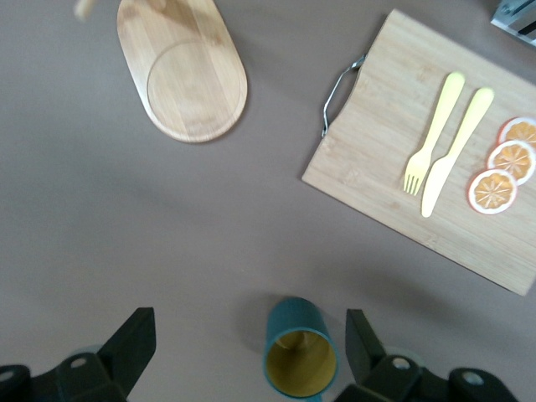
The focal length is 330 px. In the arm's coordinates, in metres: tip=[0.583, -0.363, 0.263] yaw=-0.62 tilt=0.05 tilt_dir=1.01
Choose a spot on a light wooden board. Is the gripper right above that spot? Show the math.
Light wooden board: at (358, 163)
Spot straight below the gripper: (264, 243)
Gap right in the picture ~ 0.120 m
Gap up in the picture ~ 0.103 m
Picture right, in the arm's axes = (cos(yaw), sin(yaw)) = (cos(-0.62), sin(-0.62)) = (0.814, -0.581)
Picture up, in the arm's axes = (-sin(yaw), cos(yaw)) = (0.581, 0.814)
Move = gap right * picture right + gap up * picture up = 0.120 * (0.814, -0.581) + 0.103 * (0.581, 0.814) = (0.158, 0.014) m
Goal = tip + move = (0.583, -0.363) + (0.158, 0.014) = (0.741, -0.349) m
Length of the move = sqrt(0.158**2 + 0.014**2) = 0.159 m
Lined up (within 0.02 m)? 0.159 >= 0.02, so no
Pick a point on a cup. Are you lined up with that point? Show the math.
Cup: at (289, 345)
Spot straight below the gripper: (264, 243)
Gap right in the picture ~ 0.031 m
Gap up in the picture ~ -0.139 m
Picture right, in the arm's axes = (cos(yaw), sin(yaw)) = (cos(-0.62), sin(-0.62)) = (0.814, -0.581)
Picture up, in the arm's axes = (-sin(yaw), cos(yaw)) = (0.581, 0.814)
Move = gap right * picture right + gap up * picture up = 0.031 * (0.814, -0.581) + (-0.139) * (0.581, 0.814) = (-0.056, -0.131) m
Goal = tip + move = (0.583, -0.363) + (-0.056, -0.131) = (0.527, -0.494) m
Length of the move = sqrt((-0.056)**2 + (-0.131)**2) = 0.142 m
Lined up (within 0.02 m)? 0.142 >= 0.02, so no
